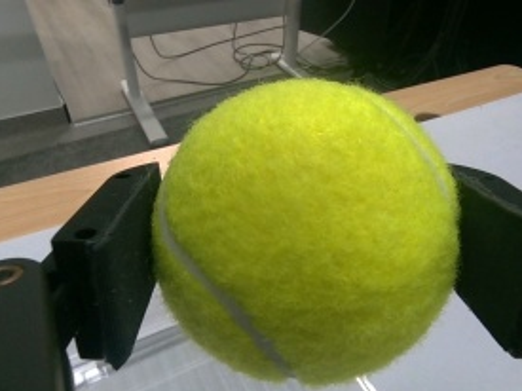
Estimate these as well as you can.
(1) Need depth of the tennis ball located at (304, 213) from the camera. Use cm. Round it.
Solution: about 8 centimeters
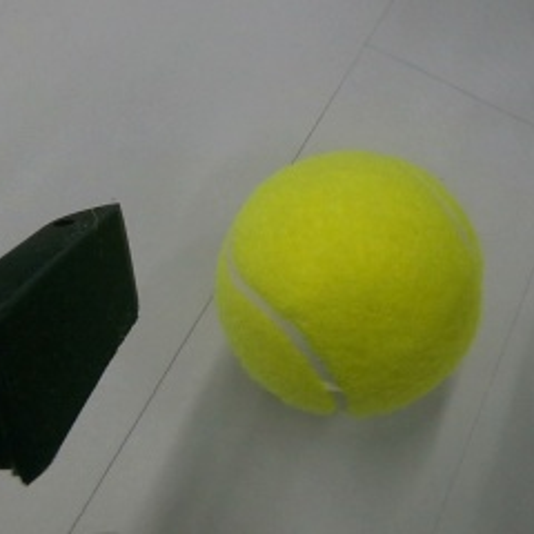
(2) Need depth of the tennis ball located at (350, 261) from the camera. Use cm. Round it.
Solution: about 9 centimeters
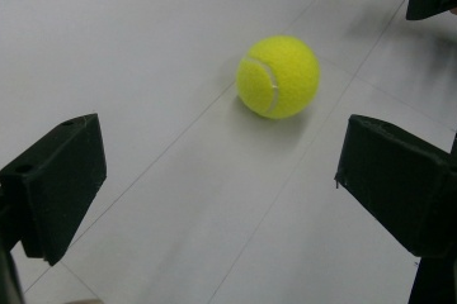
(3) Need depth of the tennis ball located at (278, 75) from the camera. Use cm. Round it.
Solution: about 20 centimeters
